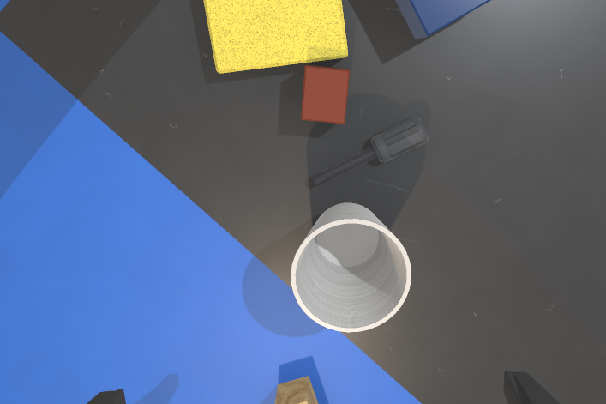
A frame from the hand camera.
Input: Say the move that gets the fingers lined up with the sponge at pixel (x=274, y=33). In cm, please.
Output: 3.8 cm left; 9.0 cm up
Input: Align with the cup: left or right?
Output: right
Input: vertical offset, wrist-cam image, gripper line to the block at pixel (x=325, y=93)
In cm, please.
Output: 5.1 cm up
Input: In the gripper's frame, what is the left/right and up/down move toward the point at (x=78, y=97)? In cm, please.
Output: 18.7 cm left; 4.5 cm up
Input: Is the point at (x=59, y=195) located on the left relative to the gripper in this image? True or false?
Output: true
